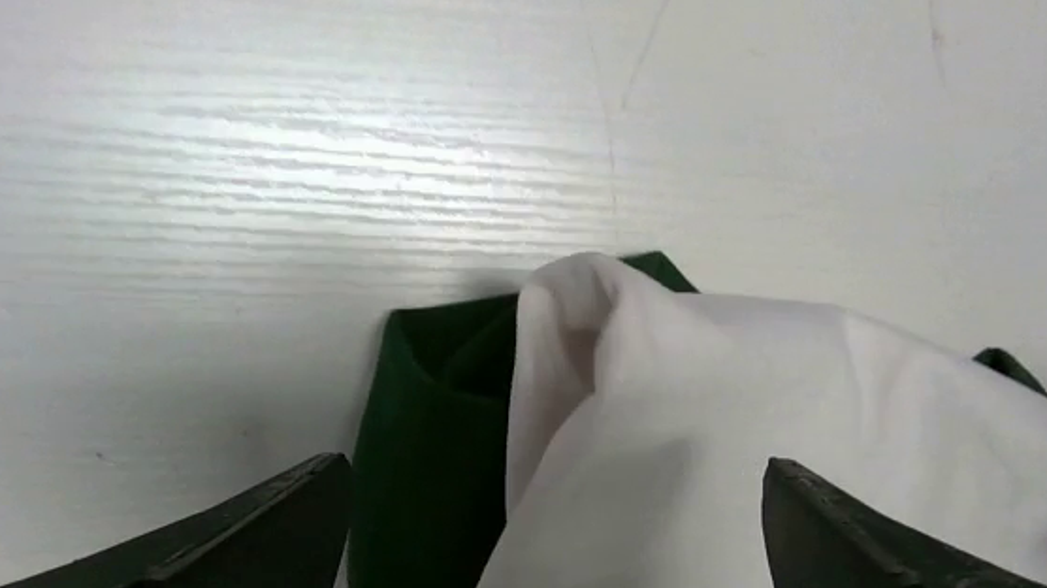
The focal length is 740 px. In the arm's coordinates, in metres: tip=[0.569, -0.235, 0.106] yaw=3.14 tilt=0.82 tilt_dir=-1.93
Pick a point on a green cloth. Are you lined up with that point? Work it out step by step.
Green cloth: pixel (428, 524)
Going straight down, the gripper lands at: (488, 427)
Offset right in the image: about -0.016 m
Offset up in the image: about -0.027 m
Image right, in the arm's axes = (cos(yaw), sin(yaw)) = (cos(3.14), sin(3.14)) = (-1.000, 0.002)
Image up, in the arm's axes = (-sin(yaw), cos(yaw)) = (-0.002, -1.000)
Move = offset right * image right + offset up * image up = -0.016 * (-1.000, 0.002) + (-0.027) * (-0.002, -1.000) = (0.016, 0.027) m
Target = tip + move = (0.569, -0.235) + (0.016, 0.027) = (0.585, -0.208) m
Distance to move = sqrt(0.016^2 + 0.027^2) = 0.031 m
Lined up (within 0.02 m)? 0.031 >= 0.02, so no
